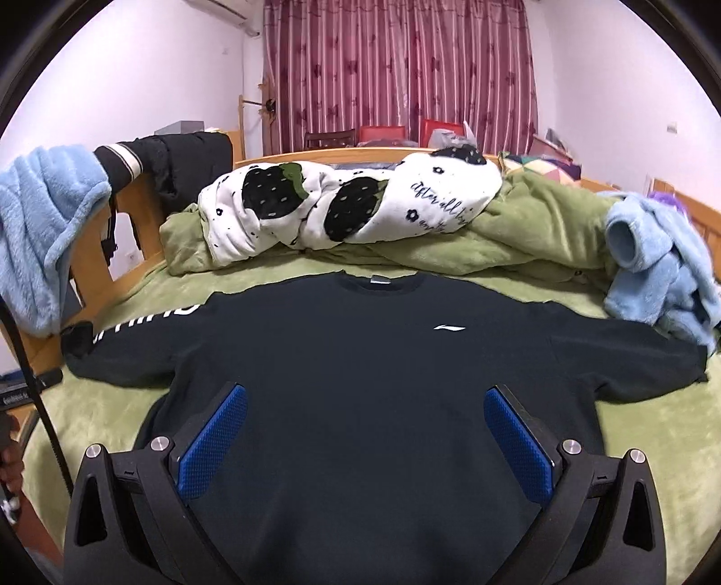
> When you look at this picture and think about how far things are from the camera, which would you say is nearer, the spot at column 469, row 106 or the black long-sleeved sweatshirt at column 361, row 361?
The black long-sleeved sweatshirt at column 361, row 361.
> Which is at a greater distance from the camera, the spot at column 255, row 521 or the spot at column 394, row 162?
The spot at column 394, row 162.
> Camera distance of the spot at column 372, row 387?
Approx. 33 cm.
